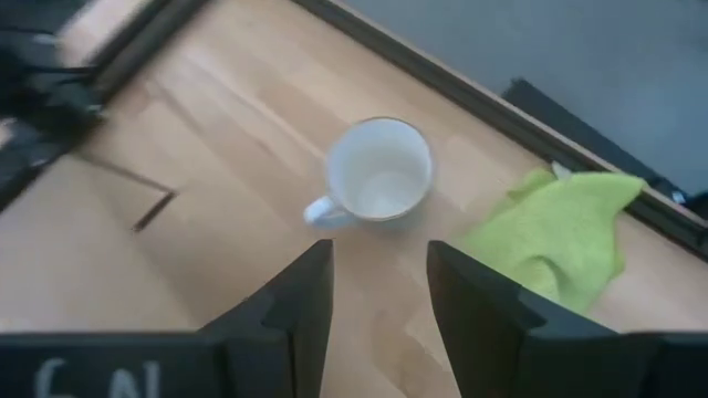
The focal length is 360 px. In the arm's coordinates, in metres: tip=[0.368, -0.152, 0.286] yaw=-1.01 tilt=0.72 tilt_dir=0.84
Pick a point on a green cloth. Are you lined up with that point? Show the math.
Green cloth: pixel (558, 230)
Where the gripper would land if lowered vertically: (429, 301)
Error right in the image ≈ 0.123 m
Error up in the image ≈ 0.060 m
Image right, in the arm's axes = (cos(yaw), sin(yaw)) = (cos(-1.01), sin(-1.01)) = (0.532, -0.847)
Image up, in the arm's axes = (-sin(yaw), cos(yaw)) = (0.847, 0.532)
Move = error right × image right + error up × image up = 0.123 × (0.532, -0.847) + 0.060 × (0.847, 0.532) = (0.116, -0.072) m
Goal = tip + move = (0.368, -0.152) + (0.116, -0.072) = (0.484, -0.224) m
Length of the move = √(0.116² + (-0.072)²) = 0.137 m
Lined up (within 0.02 m)? 0.137 ≥ 0.02, so no
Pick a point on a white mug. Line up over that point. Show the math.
White mug: pixel (377, 176)
Where the gripper would land if lowered vertically: (429, 301)
Error right in the image ≈ -0.032 m
Error up in the image ≈ 0.098 m
Image right, in the arm's axes = (cos(yaw), sin(yaw)) = (cos(-1.01), sin(-1.01)) = (0.532, -0.847)
Image up, in the arm's axes = (-sin(yaw), cos(yaw)) = (0.847, 0.532)
Move = error right × image right + error up × image up = -0.032 × (0.532, -0.847) + 0.098 × (0.847, 0.532) = (0.066, 0.079) m
Goal = tip + move = (0.368, -0.152) + (0.066, 0.079) = (0.434, -0.073) m
Length of the move = √(0.066² + 0.079²) = 0.103 m
Lined up before the move (within 0.02 m)? 0.103 ≥ 0.02, so no
